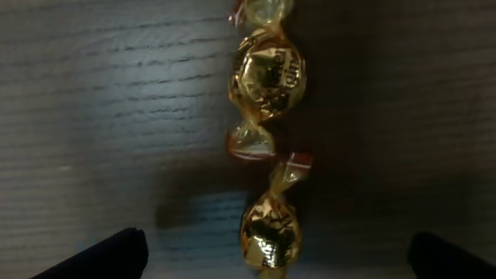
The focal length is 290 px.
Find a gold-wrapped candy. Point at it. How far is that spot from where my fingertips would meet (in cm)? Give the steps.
Where the fingertips would meet: pixel (282, 231), depth: about 9.9 cm
Gold-wrapped candy: pixel (270, 231), depth: about 9.6 cm
Ahead = object depth - fingertip depth = 9.6 - 9.9 = -0.3 cm
Right of the fingertips: about -0.4 cm
Down from the fingertips: about -0.1 cm
Straight-line distance = sqrt(ahead^2 + right^2 + down^2) = sqrt((-0.3)^2 + (-0.4)^2 + (-0.1)^2) = 0.5 cm
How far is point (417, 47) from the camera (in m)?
0.092
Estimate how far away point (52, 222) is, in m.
0.106
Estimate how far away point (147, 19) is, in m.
0.088
